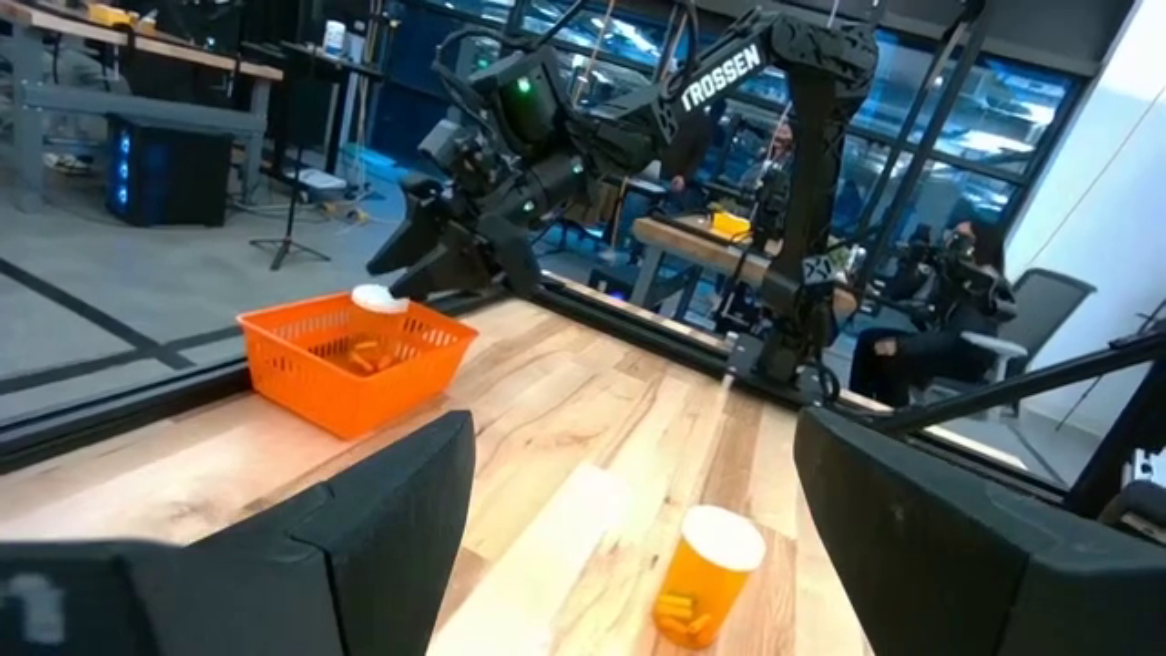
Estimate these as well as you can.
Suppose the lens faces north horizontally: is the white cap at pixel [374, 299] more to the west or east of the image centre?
west
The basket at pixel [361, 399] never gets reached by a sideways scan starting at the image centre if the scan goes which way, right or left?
right
